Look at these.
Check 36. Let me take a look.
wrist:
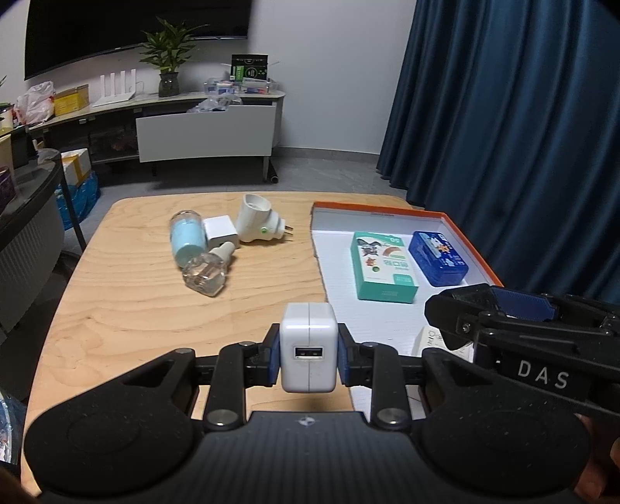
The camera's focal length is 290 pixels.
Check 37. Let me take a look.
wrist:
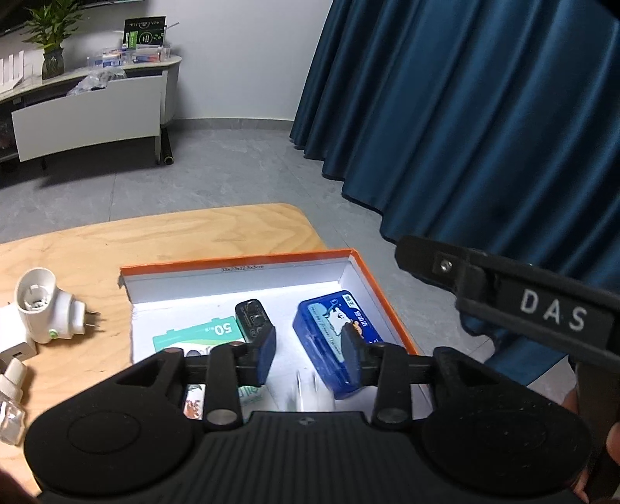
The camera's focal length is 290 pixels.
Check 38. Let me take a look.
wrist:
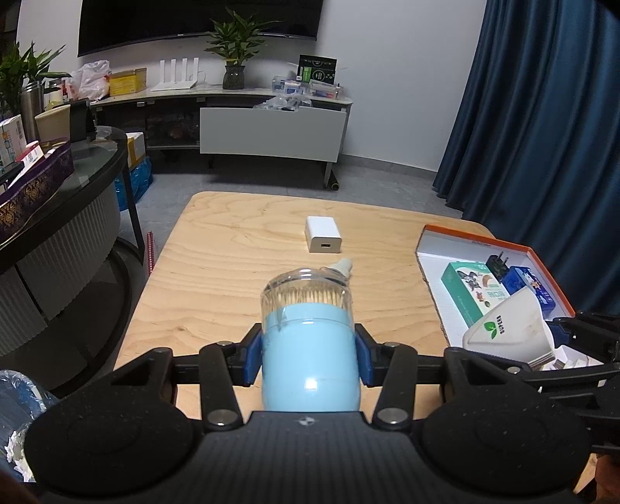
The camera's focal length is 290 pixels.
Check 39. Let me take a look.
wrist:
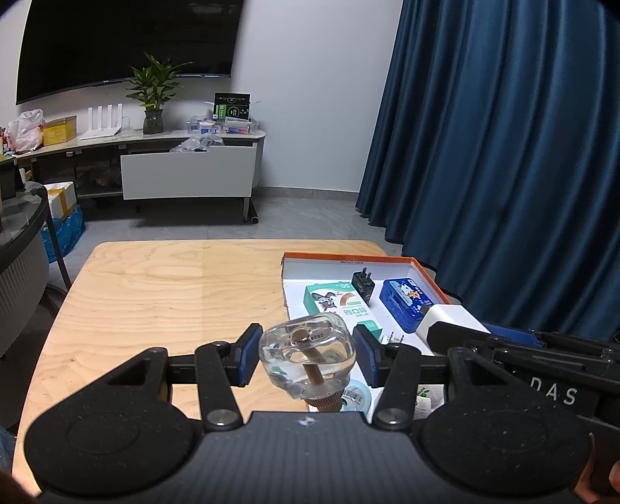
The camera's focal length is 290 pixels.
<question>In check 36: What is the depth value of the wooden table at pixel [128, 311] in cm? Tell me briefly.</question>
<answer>The depth is 27.3 centimetres.</answer>
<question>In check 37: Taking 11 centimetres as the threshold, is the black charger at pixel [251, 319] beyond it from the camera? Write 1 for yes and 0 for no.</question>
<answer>1</answer>
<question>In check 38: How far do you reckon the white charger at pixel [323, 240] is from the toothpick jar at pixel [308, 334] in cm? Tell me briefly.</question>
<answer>About 25.0 centimetres apart.</answer>
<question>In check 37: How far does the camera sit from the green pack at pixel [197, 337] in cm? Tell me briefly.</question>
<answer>About 20.0 centimetres from the camera.</answer>
